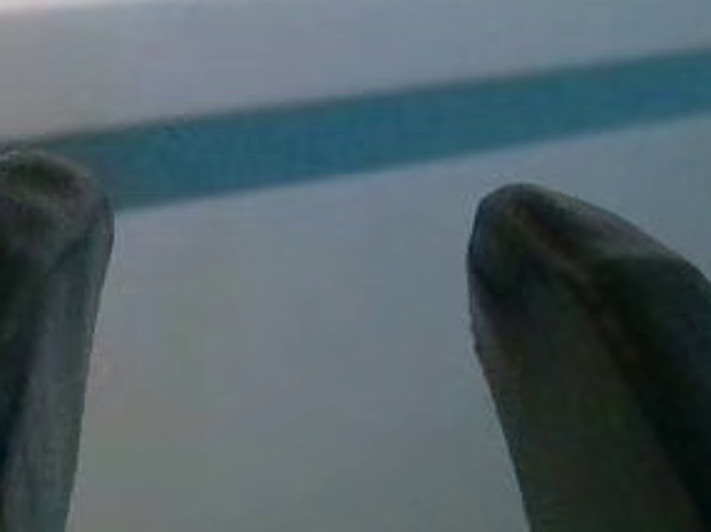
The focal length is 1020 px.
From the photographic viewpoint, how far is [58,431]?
77mm

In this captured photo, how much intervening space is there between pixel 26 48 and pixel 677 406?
18.1cm

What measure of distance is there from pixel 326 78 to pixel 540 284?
6.97 inches

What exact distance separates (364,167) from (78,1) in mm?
114

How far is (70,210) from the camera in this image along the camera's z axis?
8.5 centimetres

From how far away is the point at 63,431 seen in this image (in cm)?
7.8

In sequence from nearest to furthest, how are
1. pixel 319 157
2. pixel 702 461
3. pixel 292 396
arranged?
pixel 702 461 < pixel 319 157 < pixel 292 396

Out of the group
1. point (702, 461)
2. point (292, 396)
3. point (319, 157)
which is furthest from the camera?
point (292, 396)

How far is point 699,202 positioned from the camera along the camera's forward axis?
38.6 cm

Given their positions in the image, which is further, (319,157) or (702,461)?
(319,157)

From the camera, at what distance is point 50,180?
8.8 cm

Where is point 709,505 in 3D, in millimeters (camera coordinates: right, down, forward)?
(21, 14, 65)

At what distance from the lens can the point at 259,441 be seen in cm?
37.6

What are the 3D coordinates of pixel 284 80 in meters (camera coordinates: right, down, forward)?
(-0.018, -0.047, 0.250)

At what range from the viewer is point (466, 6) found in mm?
261

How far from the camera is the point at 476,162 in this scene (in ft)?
1.062

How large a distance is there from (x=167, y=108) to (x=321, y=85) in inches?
1.62

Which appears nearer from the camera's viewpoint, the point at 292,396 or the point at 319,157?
the point at 319,157

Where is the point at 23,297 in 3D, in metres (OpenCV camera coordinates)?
(-0.024, 0.002, 0.070)

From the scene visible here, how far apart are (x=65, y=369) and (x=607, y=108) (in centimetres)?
28.0

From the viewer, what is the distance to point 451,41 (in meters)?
0.266

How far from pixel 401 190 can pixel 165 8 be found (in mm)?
115
